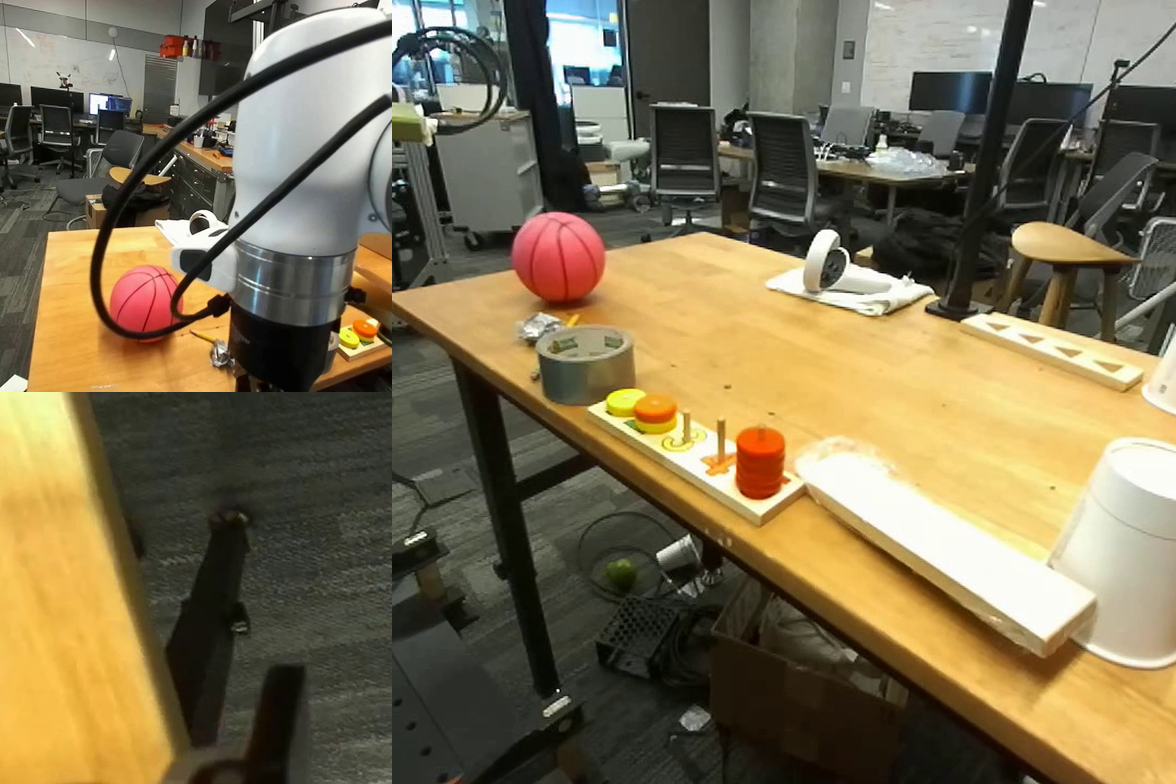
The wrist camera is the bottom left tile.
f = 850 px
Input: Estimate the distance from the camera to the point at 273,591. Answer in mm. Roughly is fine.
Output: 1181
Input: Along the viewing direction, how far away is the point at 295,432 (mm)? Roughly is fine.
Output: 1115
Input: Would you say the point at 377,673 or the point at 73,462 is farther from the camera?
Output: point at 377,673
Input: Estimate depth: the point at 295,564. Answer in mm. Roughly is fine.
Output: 1166
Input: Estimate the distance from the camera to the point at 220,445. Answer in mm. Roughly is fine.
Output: 1132
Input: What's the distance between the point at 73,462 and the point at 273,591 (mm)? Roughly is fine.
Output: 958
